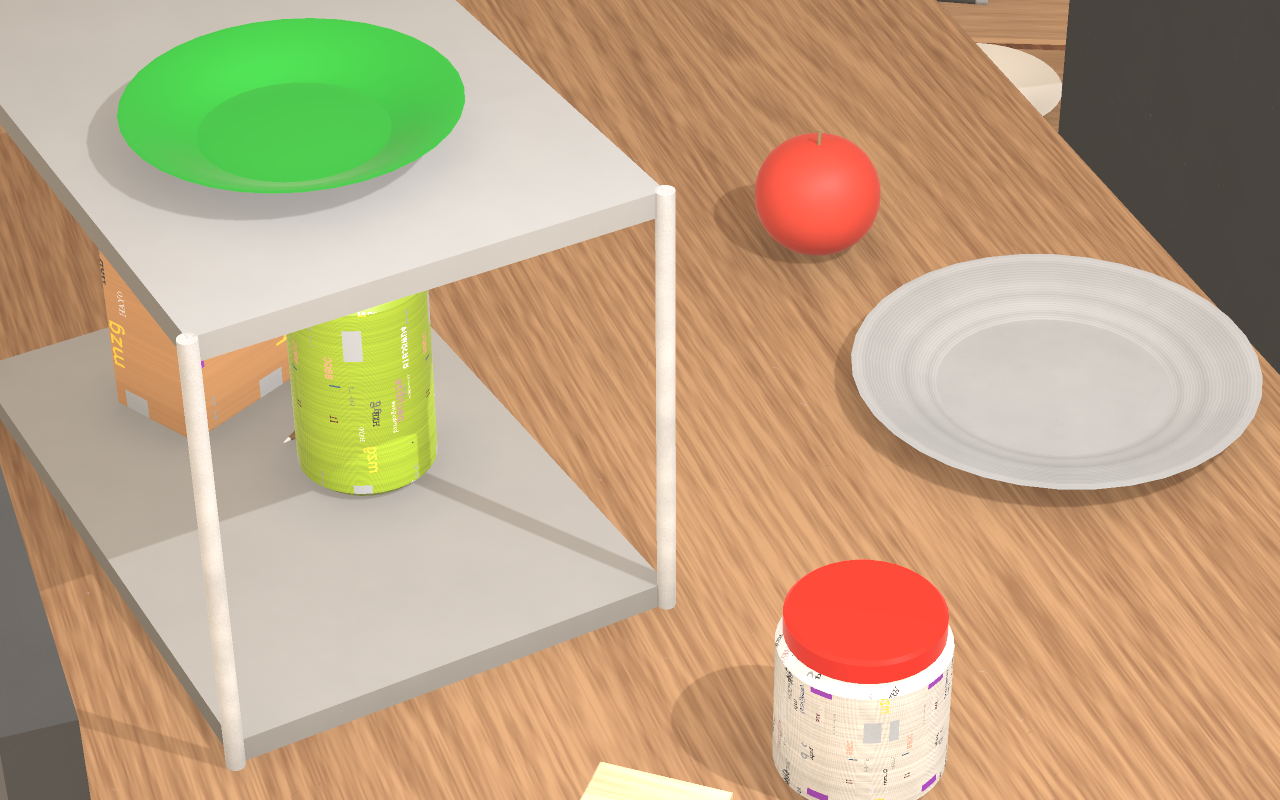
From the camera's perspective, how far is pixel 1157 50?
237.3cm

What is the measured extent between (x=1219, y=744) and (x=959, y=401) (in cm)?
31.5

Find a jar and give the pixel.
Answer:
[862,683]

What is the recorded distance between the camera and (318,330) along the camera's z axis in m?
1.636

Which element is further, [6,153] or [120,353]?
[6,153]

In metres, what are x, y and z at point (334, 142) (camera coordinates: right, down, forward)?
(-0.154, -0.130, 1.525)

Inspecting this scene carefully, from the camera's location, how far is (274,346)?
1772mm

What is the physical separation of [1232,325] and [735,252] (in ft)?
1.044

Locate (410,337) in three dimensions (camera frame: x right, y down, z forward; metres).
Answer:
(-0.125, -0.034, 1.651)

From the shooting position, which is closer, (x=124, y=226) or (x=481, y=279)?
(x=124, y=226)

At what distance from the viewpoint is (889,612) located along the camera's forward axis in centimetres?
148.4

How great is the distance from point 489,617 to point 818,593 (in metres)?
0.208

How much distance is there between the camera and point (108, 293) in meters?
1.730

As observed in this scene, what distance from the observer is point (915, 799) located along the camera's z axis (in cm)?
151.2

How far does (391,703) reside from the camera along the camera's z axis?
1.581m

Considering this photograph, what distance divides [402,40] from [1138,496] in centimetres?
49.6

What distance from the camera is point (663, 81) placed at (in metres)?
2.109

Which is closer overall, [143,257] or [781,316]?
[143,257]
